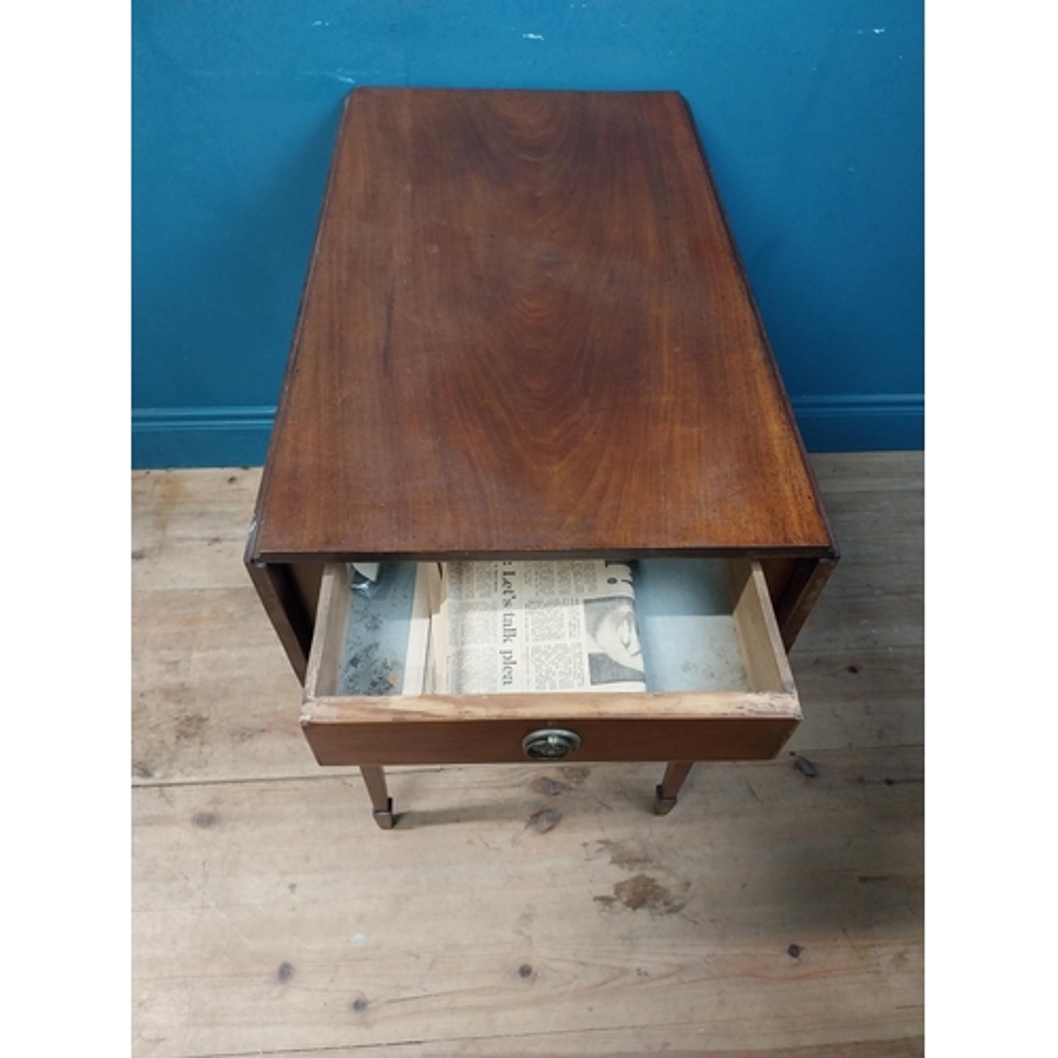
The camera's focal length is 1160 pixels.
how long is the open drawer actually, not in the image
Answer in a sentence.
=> The longest side of the open drawer is approximately 41.5 cm.
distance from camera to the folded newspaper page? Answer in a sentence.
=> The picture puts the folded newspaper page at a depth of 109.2 cm.
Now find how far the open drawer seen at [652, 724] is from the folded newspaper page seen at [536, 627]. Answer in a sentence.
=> The vector from the folded newspaper page seen at [536, 627] to the open drawer seen at [652, 724] has a length of 16.9 cm.
